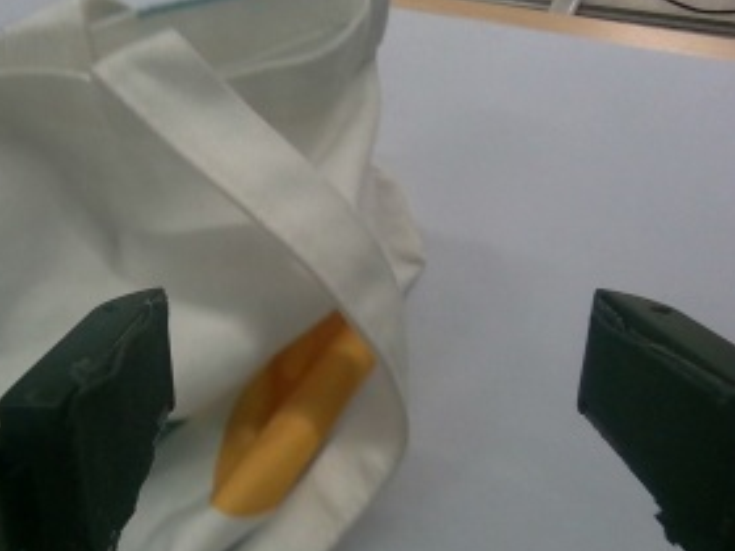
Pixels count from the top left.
Give me the range from the camera to the spot at pixel (689, 232). [mm] Roughly is fine. Say it as you would aloud.
=> Two hundred seventy-one millimetres.
depth from camera for the spot at pixel (148, 111)
[mm] Roughly is fine. Say it as you would aloud.
=> One hundred thirty-five millimetres.
Give me the depth of the spot at pixel (95, 489). [mm] Roughly is fine. Say it as you would aloud.
=> Sixty-six millimetres.
does the camera sit more than 420 millimetres from the spot at pixel (497, 161)
=> Nope.
I want to know how far the spot at pixel (363, 394) is from the camera. [mm] Roughly is fine. Say it as you would aloud.
=> One hundred ninety millimetres.
Report the depth value at the spot at pixel (85, 387). [mm] Roughly is fine. Say it as you would aloud.
=> Sixty-six millimetres.
Give me the depth of the spot at pixel (53, 408). [mm] Roughly is fine. Say it as you would aloud.
=> Sixty-one millimetres.
